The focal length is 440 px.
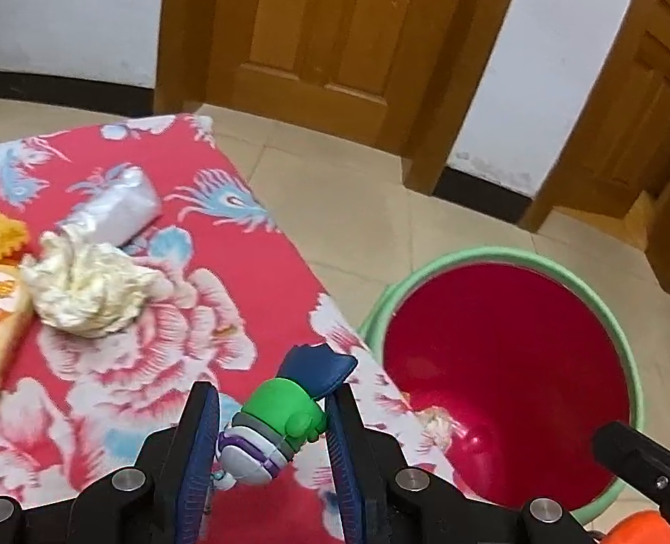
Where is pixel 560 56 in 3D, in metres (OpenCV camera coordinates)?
(0.696, -0.637, 1.089)

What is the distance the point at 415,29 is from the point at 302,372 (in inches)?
57.71

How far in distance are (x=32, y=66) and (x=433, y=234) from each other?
1.551 meters

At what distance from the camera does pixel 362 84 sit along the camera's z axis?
145.1 centimetres

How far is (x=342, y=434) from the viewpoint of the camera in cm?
9.7

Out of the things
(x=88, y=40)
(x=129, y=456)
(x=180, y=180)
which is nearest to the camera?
(x=129, y=456)

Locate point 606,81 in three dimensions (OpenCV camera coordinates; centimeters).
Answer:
(86.9, -58.7, 110.2)

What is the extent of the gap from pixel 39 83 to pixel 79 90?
195mm

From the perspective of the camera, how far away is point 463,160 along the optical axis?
138.3cm

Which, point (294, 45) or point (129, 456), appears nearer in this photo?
point (129, 456)

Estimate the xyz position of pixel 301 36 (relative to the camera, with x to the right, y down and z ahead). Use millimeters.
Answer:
(-93, -798, 1347)

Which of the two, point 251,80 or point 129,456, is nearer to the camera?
point 129,456

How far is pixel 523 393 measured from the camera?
45.4cm

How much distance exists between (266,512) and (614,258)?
1.922 m

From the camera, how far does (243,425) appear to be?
108 millimetres

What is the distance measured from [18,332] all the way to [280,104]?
1.490m

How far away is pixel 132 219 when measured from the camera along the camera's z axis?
0.815 ft

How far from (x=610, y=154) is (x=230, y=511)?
2.016m

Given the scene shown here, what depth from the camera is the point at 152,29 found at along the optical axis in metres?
1.166

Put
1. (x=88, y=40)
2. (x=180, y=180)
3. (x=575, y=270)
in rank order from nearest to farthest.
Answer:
(x=180, y=180) < (x=88, y=40) < (x=575, y=270)

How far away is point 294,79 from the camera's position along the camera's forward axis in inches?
57.21

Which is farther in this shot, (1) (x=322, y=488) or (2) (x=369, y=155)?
(2) (x=369, y=155)

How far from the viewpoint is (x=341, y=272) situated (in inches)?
43.75
